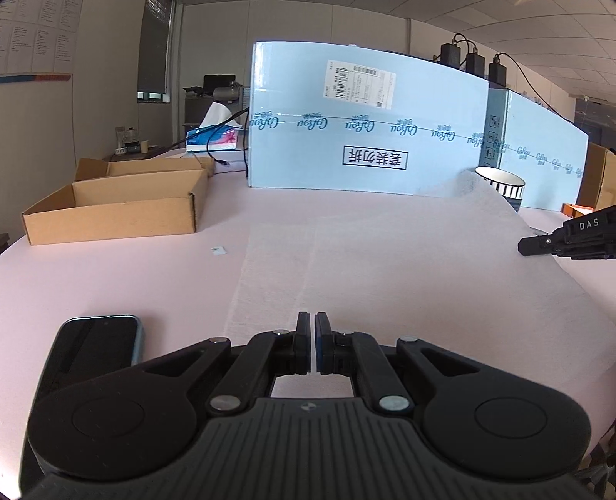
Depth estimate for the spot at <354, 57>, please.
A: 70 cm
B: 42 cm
B
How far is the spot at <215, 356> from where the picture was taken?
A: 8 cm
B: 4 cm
A
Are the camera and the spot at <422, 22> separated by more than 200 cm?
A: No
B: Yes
B
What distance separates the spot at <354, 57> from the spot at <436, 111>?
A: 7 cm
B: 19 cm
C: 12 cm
B
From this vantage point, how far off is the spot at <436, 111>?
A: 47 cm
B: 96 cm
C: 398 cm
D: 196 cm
A
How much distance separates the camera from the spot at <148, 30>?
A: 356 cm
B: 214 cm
B
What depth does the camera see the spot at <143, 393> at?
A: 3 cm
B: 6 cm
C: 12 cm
B
